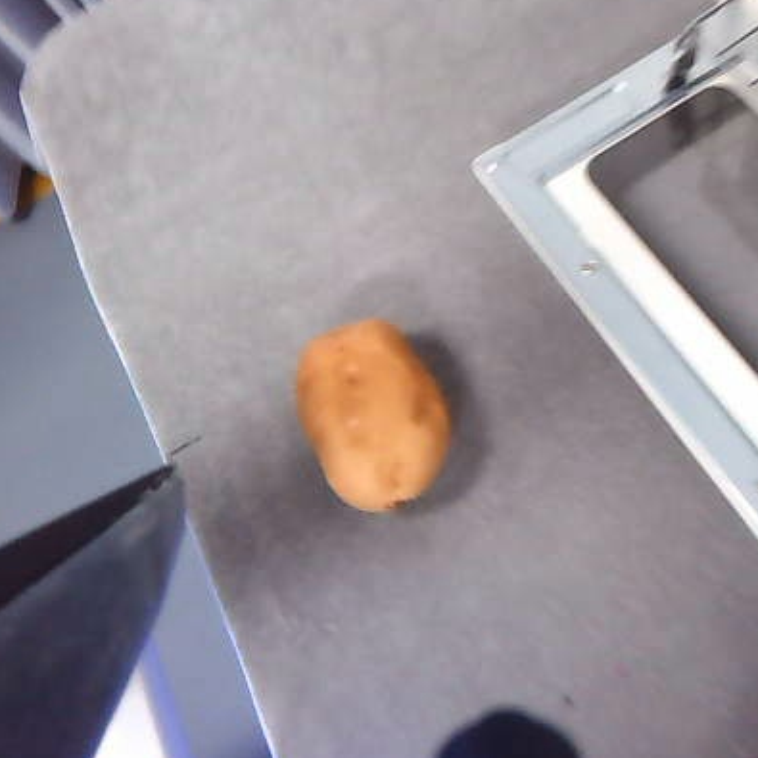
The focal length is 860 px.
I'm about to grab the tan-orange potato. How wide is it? 6.4 centimetres
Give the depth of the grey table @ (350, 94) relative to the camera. 52.4 centimetres
